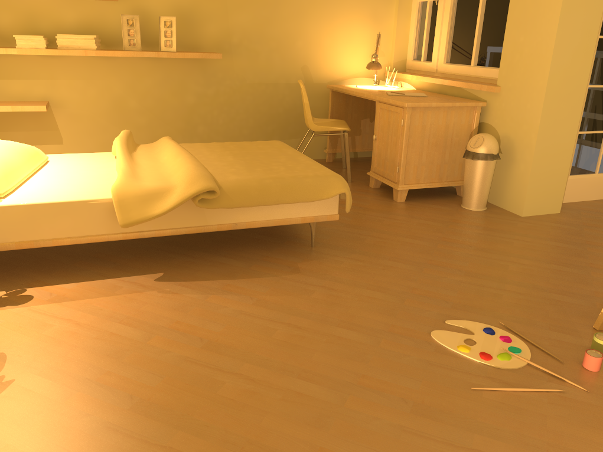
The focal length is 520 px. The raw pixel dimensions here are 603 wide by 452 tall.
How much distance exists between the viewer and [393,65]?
5.04m

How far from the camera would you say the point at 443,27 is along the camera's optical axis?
4457 millimetres

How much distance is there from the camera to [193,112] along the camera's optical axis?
4576 millimetres

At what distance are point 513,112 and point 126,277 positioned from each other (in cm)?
276

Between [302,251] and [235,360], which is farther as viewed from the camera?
[302,251]

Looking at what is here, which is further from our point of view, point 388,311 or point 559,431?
point 388,311

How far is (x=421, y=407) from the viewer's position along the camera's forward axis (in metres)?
1.70

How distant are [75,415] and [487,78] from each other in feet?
11.9

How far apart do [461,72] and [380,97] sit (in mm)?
862

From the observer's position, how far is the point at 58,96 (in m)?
4.17

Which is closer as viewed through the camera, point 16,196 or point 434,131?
point 16,196

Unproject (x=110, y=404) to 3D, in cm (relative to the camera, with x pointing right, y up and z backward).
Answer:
(-60, -57, -166)

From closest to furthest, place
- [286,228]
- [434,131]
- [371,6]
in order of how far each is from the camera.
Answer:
[286,228] → [434,131] → [371,6]

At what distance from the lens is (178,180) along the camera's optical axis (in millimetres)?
2558

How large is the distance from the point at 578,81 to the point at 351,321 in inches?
95.2

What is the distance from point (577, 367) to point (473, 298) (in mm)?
576

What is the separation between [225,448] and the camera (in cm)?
150

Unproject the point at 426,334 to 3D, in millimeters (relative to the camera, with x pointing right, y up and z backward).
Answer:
(504, -441, -2118)

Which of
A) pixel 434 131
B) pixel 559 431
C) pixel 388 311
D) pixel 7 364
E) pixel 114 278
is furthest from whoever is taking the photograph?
pixel 434 131

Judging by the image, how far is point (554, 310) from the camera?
2.36 metres

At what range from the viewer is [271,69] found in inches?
185

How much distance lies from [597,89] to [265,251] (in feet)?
8.95

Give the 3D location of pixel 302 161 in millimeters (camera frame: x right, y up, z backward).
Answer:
(7, 384, -3109)
